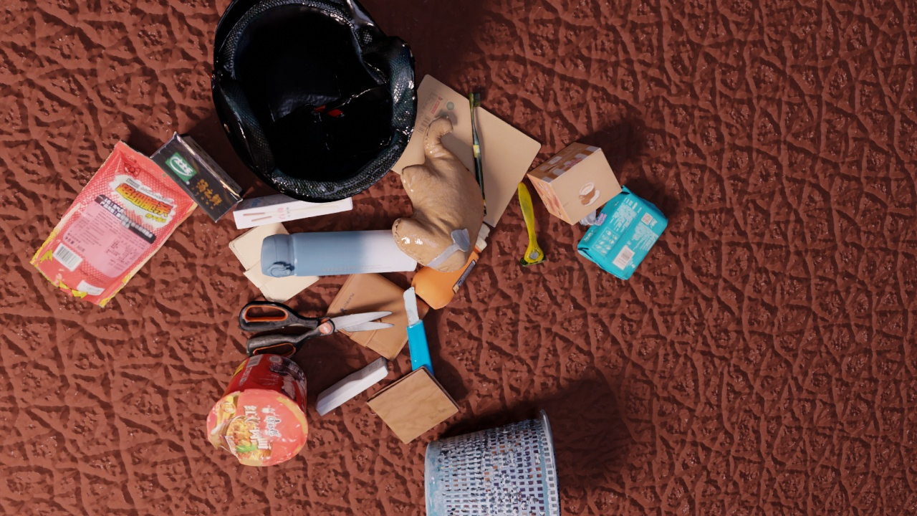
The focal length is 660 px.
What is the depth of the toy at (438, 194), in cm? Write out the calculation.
Opposite edges: (447, 117), (425, 266)
Physical size ≈ 21.6 cm
Apparent size = sqrt((447 - 425)^2 + (266 - 117)^2) = 151 px
Depth = focal length * physical size / apparent size = 660 * 21.6 / 151 = 94.4 cm
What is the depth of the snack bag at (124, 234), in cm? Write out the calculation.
Opposite edges: (162, 169), (58, 288)
Physical size ≈ 21.3 cm
Apparent size = sqrt((162 - 58)^2 + (288 - 169)^2) = 158 px
Depth = focal length * physical size / apparent size = 660 * 21.3 / 158 = 89.0 cm
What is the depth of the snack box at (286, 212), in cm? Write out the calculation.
Opposite edges: (234, 218), (350, 198)
Physical size ≈ 16.5 cm
Apparent size = sqrt((350 - 234)^2 + (218 - 198)^2) = 118 px
Depth = focal length * physical size / apparent size = 660 * 16.5 / 118 = 92.3 cm
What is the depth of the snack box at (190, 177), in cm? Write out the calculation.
Opposite edges: (165, 143), (232, 208)
Physical size ≈ 12.3 cm
Apparent size = sqrt((232 - 165)^2 + (208 - 143)^2) = 93 px
Depth = focal length * physical size / apparent size = 660 * 12.3 / 93 = 87.3 cm
